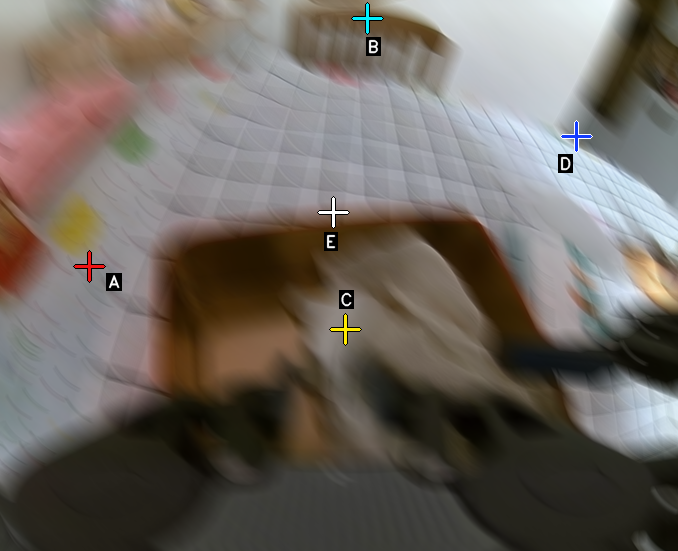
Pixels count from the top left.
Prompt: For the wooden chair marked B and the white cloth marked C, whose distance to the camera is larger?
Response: The wooden chair.

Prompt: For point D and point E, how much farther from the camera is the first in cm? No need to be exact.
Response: 198 centimeters.

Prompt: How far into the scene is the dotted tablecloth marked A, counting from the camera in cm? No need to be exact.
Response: 20 centimeters.

